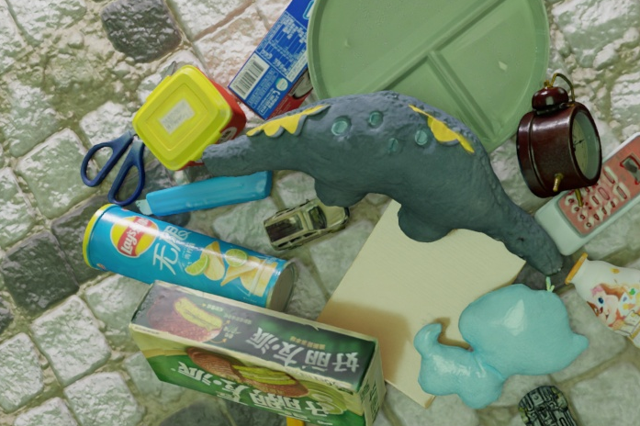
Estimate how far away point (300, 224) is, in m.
0.849
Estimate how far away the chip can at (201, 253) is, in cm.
87.4
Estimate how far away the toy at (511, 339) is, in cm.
82.8
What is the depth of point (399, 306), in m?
0.854
